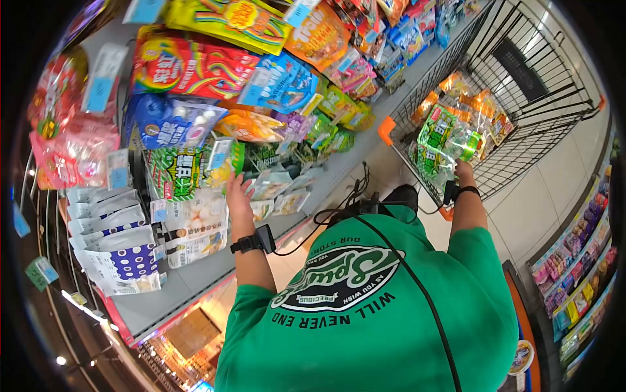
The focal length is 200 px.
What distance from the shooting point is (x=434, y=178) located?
0.718 meters

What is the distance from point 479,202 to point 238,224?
0.609 meters

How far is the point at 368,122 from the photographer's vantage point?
1.062 meters

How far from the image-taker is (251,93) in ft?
1.058

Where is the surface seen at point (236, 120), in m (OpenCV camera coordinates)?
(-0.218, -0.216, 0.463)

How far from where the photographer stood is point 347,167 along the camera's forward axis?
4.307 ft

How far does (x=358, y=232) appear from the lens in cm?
40.9

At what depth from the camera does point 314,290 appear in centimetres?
29.0

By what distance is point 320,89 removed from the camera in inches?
27.70

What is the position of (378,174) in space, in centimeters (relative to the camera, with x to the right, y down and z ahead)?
(39.0, -19.0, 128.3)

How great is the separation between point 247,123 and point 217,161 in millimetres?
141

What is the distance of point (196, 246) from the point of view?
2.294 feet

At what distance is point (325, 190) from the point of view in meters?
1.406

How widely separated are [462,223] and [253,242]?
0.488 m

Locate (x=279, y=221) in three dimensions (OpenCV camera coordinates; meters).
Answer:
(-0.263, 0.123, 1.299)

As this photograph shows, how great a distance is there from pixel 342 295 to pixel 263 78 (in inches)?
15.33

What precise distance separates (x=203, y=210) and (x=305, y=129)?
50.3 centimetres
